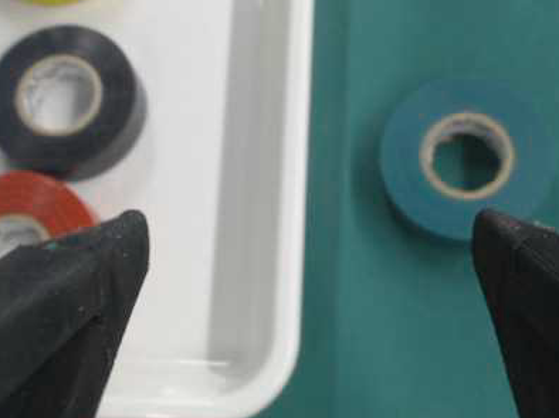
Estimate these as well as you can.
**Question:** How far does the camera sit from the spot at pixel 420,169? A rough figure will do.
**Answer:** 37 cm.

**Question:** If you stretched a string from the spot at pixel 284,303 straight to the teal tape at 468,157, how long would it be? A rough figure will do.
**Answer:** 11 cm.

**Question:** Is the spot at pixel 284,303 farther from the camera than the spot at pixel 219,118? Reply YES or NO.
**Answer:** NO.

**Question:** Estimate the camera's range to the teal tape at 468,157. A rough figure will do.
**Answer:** 39 cm.

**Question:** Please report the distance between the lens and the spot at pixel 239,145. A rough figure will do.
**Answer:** 40 cm.

